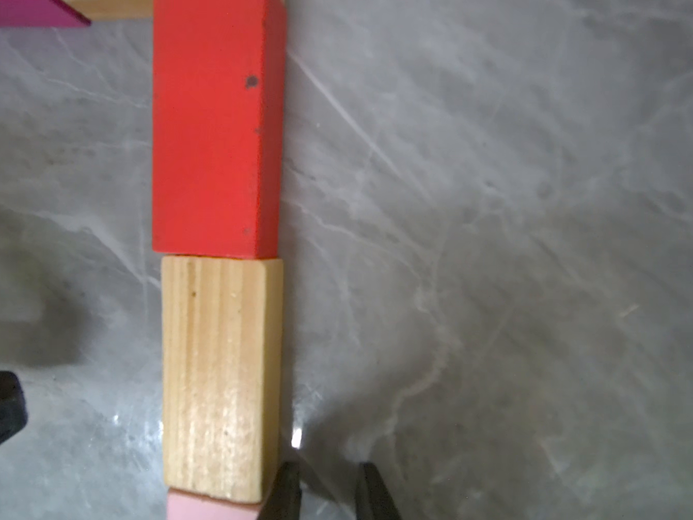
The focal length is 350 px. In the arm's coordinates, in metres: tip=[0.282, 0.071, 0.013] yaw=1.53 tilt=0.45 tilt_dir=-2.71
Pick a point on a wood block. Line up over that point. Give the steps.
Wood block: pixel (221, 373)
Where the gripper would land: (333, 471)
Gap right in the image ≈ -0.026 m
Gap up in the image ≈ 0.030 m
Image right, in the arm's axes = (cos(yaw), sin(yaw)) = (cos(1.53), sin(1.53)) = (0.041, 0.999)
Image up, in the arm's axes = (-sin(yaw), cos(yaw)) = (-0.999, 0.041)
Move = gap right × image right + gap up × image up = -0.026 × (0.041, 0.999) + 0.030 × (-0.999, 0.041) = (-0.031, -0.025) m
Goal = tip + move = (0.282, 0.071) + (-0.031, -0.025) = (0.251, 0.046) m
Distance to move = √((-0.031)² + (-0.025)²) = 0.040 m
Lined up before the move (within 0.02 m)? 0.040 ≥ 0.02, so no
